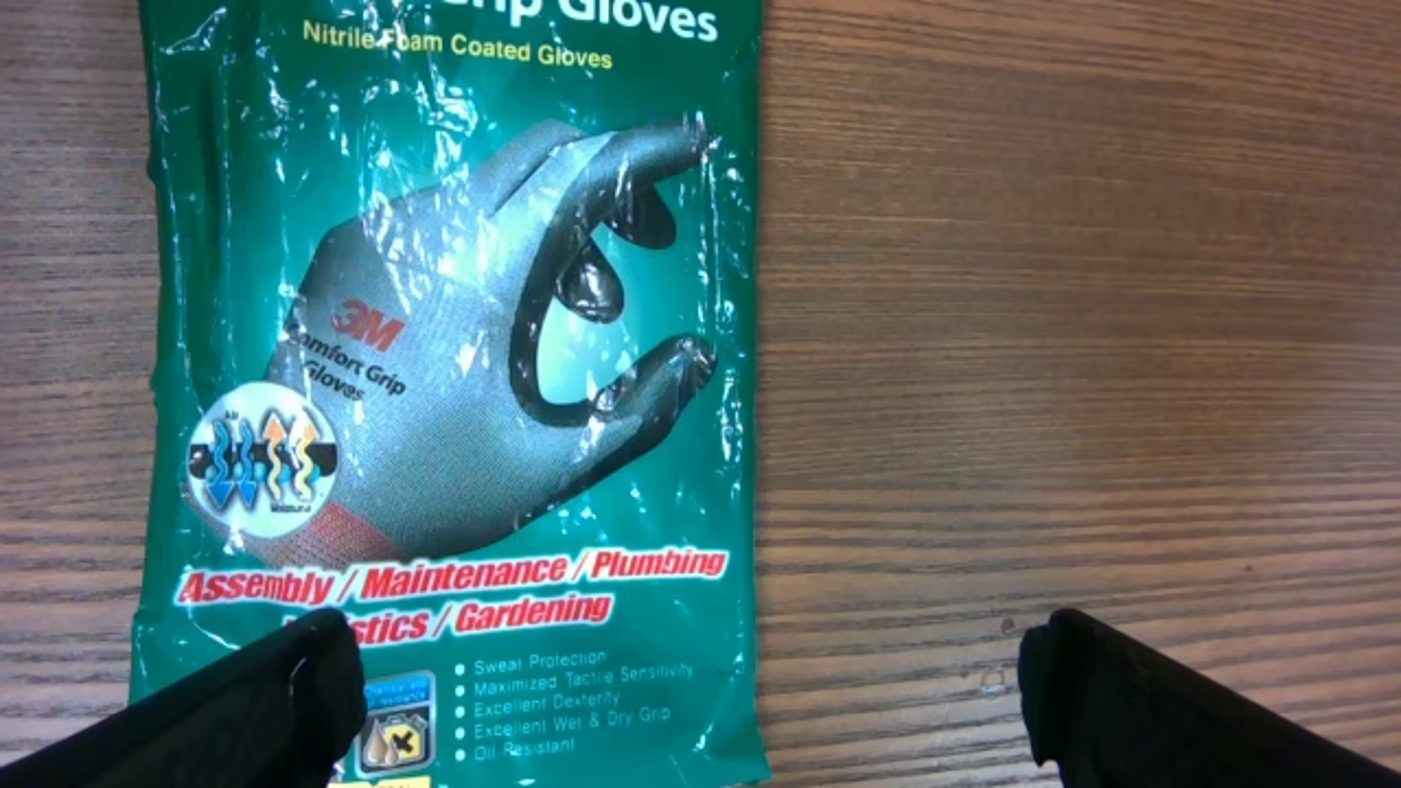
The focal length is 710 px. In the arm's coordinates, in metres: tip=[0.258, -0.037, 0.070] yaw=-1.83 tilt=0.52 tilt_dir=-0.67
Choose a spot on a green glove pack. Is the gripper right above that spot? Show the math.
Green glove pack: pixel (454, 171)
Going straight down, the gripper lands at: (630, 545)
Offset right in the image ≈ -0.040 m
Offset up in the image ≈ 0.083 m
Image right, in the arm's axes = (cos(yaw), sin(yaw)) = (cos(-1.83), sin(-1.83)) = (-0.256, -0.967)
Image up, in the arm's axes = (-sin(yaw), cos(yaw)) = (0.967, -0.256)
Move = offset right * image right + offset up * image up = -0.040 * (-0.256, -0.967) + 0.083 * (0.967, -0.256) = (0.091, 0.017) m
New position = tip + move = (0.258, -0.037) + (0.091, 0.017) = (0.349, -0.020) m
Distance to move = sqrt(0.091^2 + 0.017^2) = 0.093 m
Lined up (within 0.02 m)? 0.093 >= 0.02, so no
